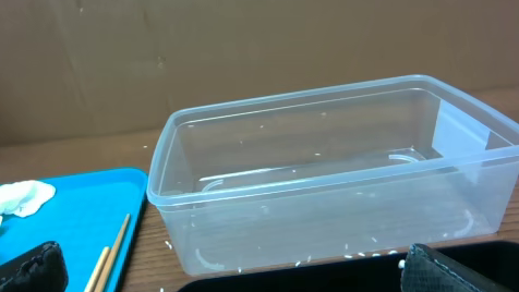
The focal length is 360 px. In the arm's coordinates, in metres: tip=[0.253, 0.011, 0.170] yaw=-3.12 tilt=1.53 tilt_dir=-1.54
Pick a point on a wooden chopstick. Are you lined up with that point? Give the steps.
Wooden chopstick: at (108, 265)
Spot straight below the gripper: below the image
Gap right in the image ≈ -0.150 m
Gap up in the image ≈ 0.179 m
Image right, in the arm's axes = (cos(yaw), sin(yaw)) = (cos(-3.12), sin(-3.12)) = (-1.000, -0.022)
Image up, in the arm's axes = (-sin(yaw), cos(yaw)) = (0.022, -1.000)
Move = gap right · image right + gap up · image up = -0.150 · (-1.000, -0.022) + 0.179 · (0.022, -1.000) = (0.154, -0.176) m
Target = tip + move = (0.253, 0.011) + (0.154, -0.176) = (0.407, -0.165) m
Distance to move = √(0.154² + (-0.176)²) = 0.234 m
Lined up (within 0.02 m)? 0.234 ≥ 0.02, so no
